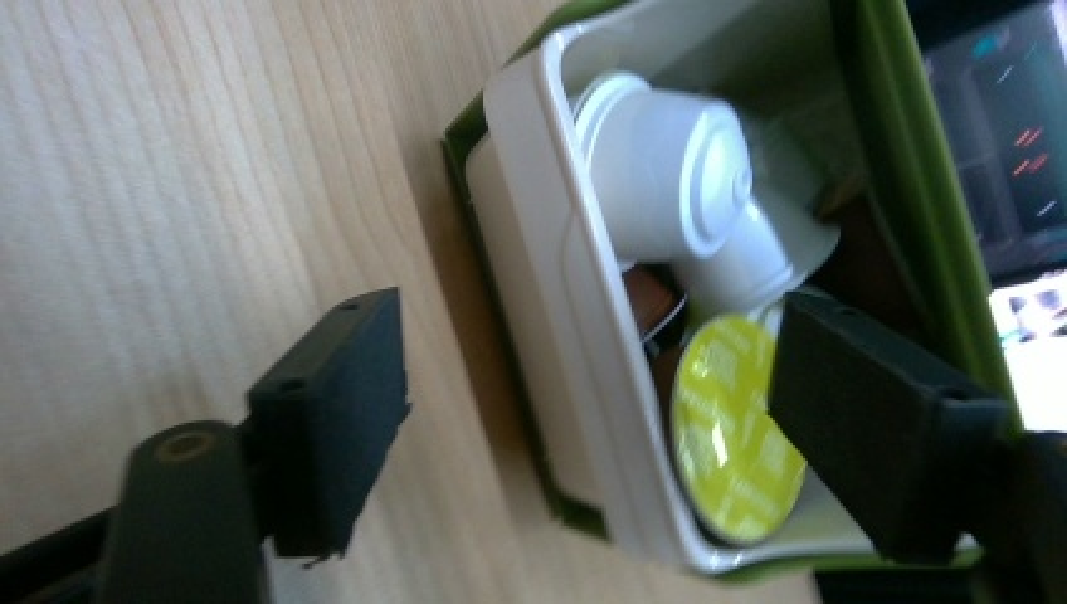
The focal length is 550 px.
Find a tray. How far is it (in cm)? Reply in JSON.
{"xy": [537, 252], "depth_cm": 13.1}
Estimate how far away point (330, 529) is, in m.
0.068
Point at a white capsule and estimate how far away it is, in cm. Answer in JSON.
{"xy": [668, 177], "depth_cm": 12.5}
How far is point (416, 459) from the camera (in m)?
0.144
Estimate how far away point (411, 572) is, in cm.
13.5
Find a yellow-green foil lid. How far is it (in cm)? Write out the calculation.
Pixel: (733, 429)
Edges: (707, 322), (760, 539)
Apparent span = √((760 - 707)² + (539 - 322)²) = 223 px
Actual span ≈ 5.3 cm
Depth = focal length · actual span / apparent span = 550 · 5.3 / 223 = 13.1 cm
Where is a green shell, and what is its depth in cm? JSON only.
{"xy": [909, 190], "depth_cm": 12.7}
